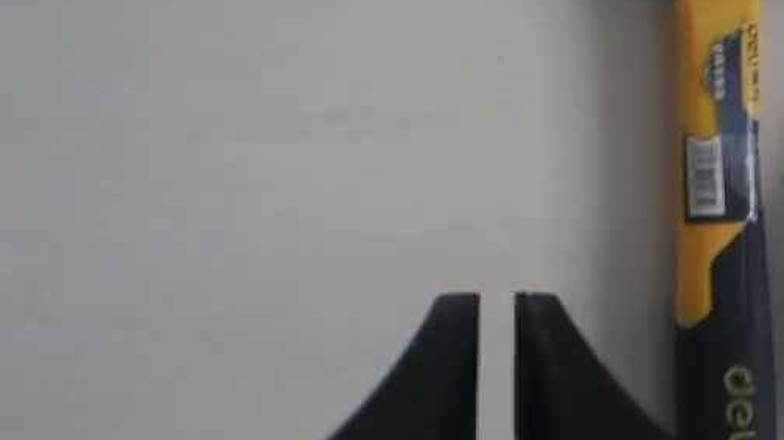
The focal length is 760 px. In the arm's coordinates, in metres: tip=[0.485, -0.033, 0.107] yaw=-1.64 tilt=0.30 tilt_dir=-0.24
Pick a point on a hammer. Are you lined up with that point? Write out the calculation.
Hammer: at (719, 118)
Where the gripper would land: (478, 221)
Gap right in the picture ≈ 0.071 m
Gap up in the picture ≈ 0.033 m
Picture right, in the arm's axes = (cos(yaw), sin(yaw)) = (cos(-1.64), sin(-1.64)) = (-0.069, -0.998)
Picture up, in the arm's axes = (-sin(yaw), cos(yaw)) = (0.998, -0.069)
Move = gap right × picture right + gap up × picture up = 0.071 × (-0.069, -0.998) + 0.033 × (0.998, -0.069) = (0.028, -0.073) m
Target = tip + move = (0.485, -0.033) + (0.028, -0.073) = (0.513, -0.106) m
Distance to move = √(0.028² + (-0.073)²) = 0.078 m
Lined up (within 0.02 m)? 0.078 ≥ 0.02, so no
